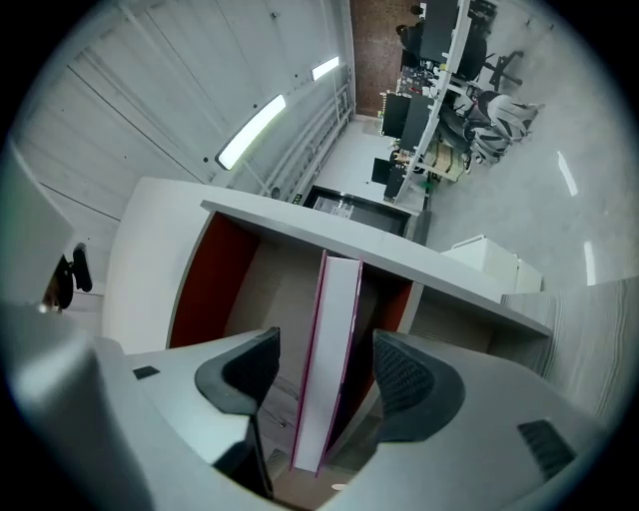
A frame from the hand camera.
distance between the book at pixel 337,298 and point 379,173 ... 3.2 meters.
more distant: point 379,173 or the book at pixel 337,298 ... Point 379,173.
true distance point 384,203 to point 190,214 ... 3.3 meters.
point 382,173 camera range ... 2.6 meters.
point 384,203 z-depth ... 3.0 meters.
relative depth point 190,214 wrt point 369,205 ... -2.7 meters.
